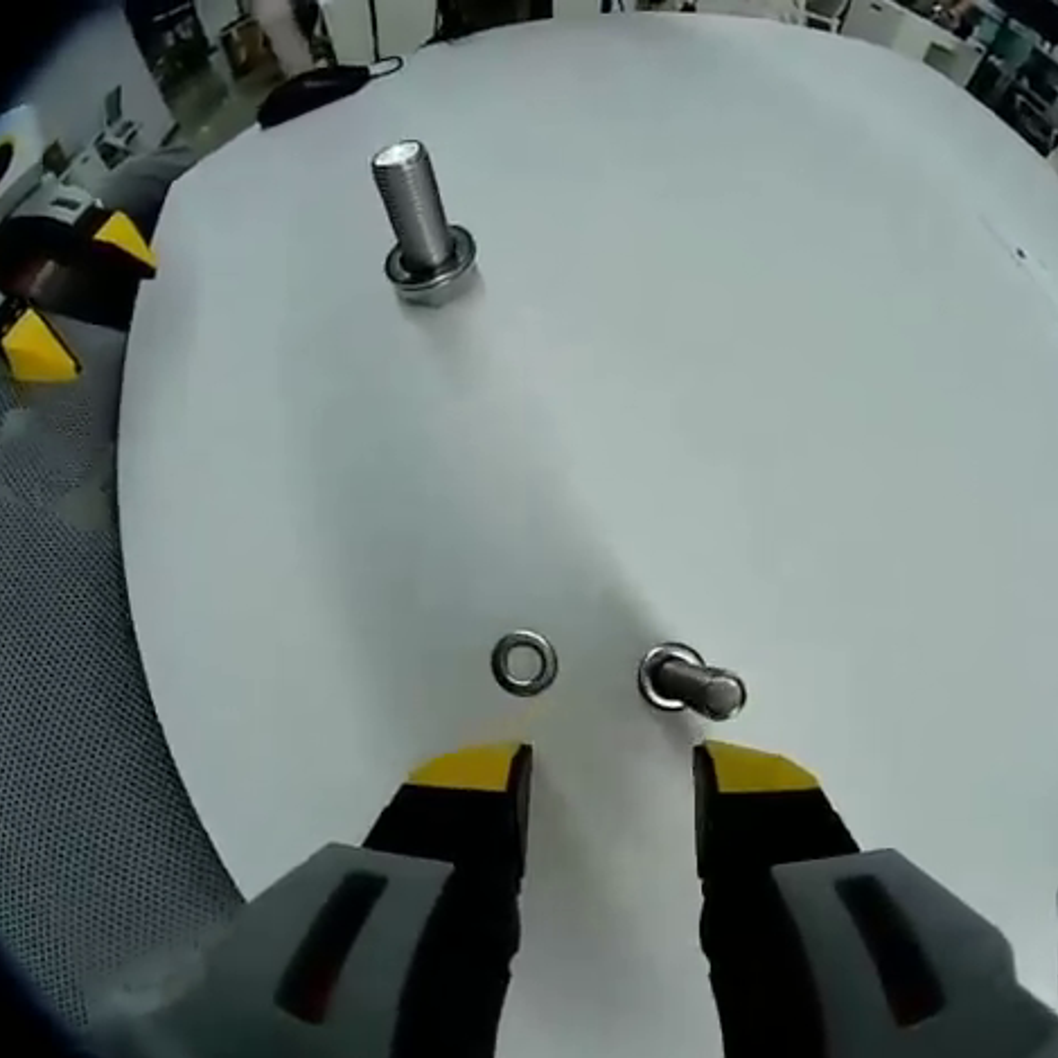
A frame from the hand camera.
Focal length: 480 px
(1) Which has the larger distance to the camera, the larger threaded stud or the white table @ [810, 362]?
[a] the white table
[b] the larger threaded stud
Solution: a
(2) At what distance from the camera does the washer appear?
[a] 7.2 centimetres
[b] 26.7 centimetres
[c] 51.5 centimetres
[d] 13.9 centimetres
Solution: d
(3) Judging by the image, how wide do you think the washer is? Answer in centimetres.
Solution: 2.1 centimetres
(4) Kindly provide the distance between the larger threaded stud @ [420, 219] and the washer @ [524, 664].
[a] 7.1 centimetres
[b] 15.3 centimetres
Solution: b
